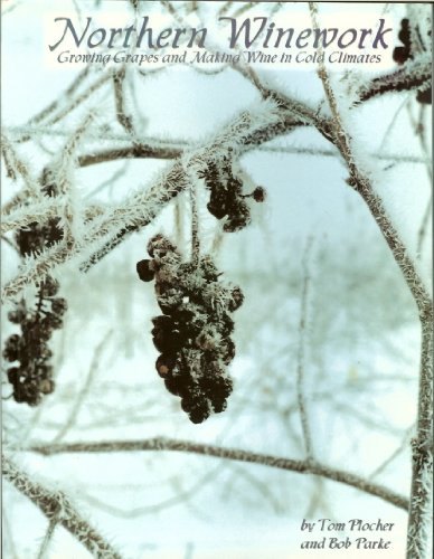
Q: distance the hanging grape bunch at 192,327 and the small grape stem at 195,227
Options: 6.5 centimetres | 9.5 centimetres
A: 6.5 centimetres
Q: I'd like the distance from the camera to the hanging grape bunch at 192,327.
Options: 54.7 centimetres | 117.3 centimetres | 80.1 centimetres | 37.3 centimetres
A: 80.1 centimetres
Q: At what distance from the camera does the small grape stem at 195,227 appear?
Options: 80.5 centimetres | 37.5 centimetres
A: 80.5 centimetres
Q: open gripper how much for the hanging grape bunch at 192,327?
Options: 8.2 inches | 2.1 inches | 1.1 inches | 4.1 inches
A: 2.1 inches
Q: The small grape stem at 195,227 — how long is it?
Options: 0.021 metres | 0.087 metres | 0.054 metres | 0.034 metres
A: 0.054 metres
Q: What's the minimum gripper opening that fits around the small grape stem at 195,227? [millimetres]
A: 4 millimetres
